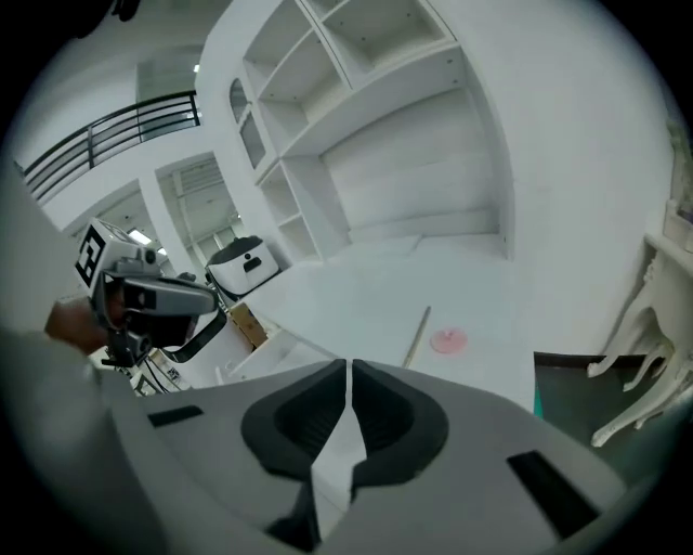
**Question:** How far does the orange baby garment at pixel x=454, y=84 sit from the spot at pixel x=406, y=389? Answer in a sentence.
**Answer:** The camera can't see the orange baby garment from here.

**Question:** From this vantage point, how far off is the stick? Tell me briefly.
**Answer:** Around 253 millimetres.

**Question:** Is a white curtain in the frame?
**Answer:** nope

